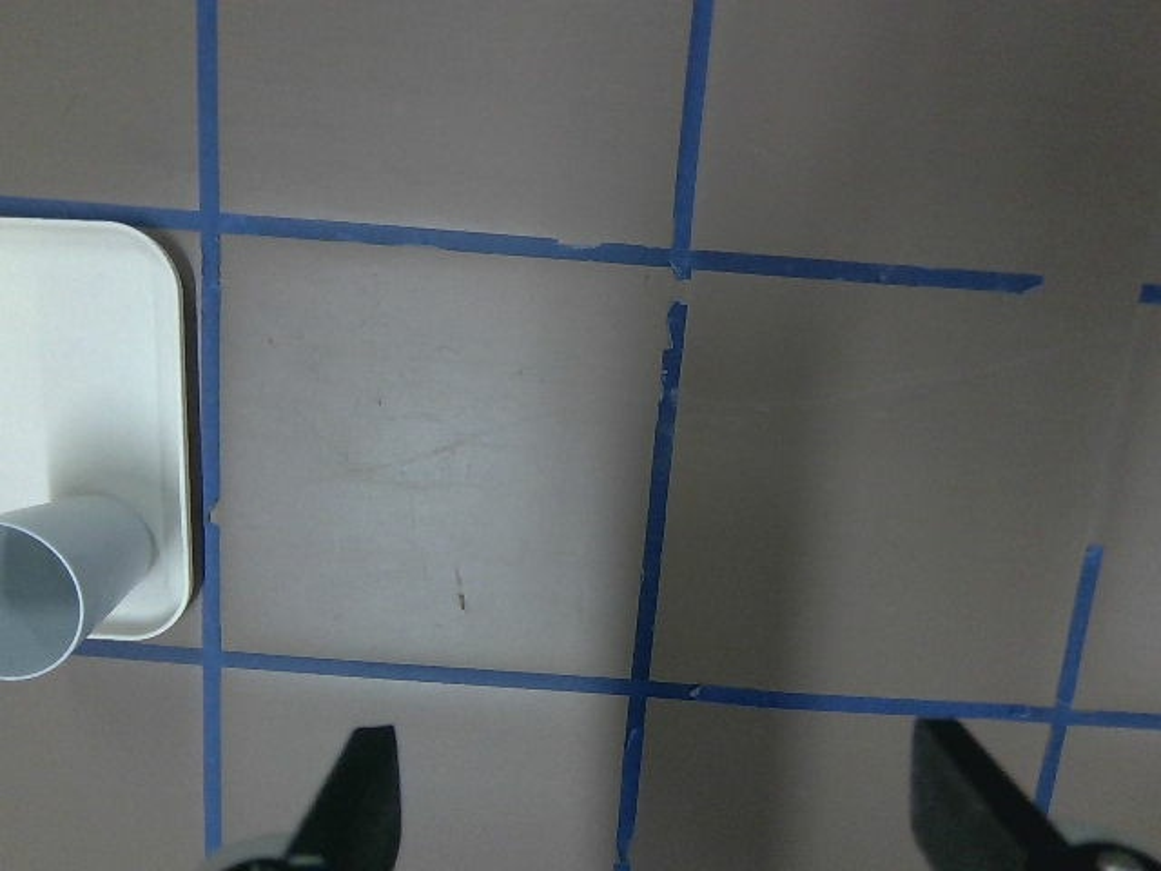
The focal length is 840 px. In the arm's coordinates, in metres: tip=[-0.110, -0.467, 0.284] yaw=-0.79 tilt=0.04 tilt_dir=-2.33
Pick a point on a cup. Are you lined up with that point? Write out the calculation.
Cup: at (75, 552)
Where the gripper would land: (611, 462)
Gap right in the image ~ -0.245 m
Gap up in the image ~ -0.023 m
Image right, in the arm's axes = (cos(yaw), sin(yaw)) = (cos(-0.79), sin(-0.79)) = (0.704, -0.710)
Image up, in the arm's axes = (-sin(yaw), cos(yaw)) = (0.710, 0.704)
Move = gap right * image right + gap up * image up = -0.245 * (0.704, -0.710) + (-0.023) * (0.710, 0.704) = (-0.189, 0.158) m
Target = tip + move = (-0.110, -0.467) + (-0.189, 0.158) = (-0.299, -0.309) m
Distance to move = sqrt((-0.189)**2 + 0.158**2) = 0.246 m
Lined up (within 0.02 m)? 0.246 >= 0.02, so no
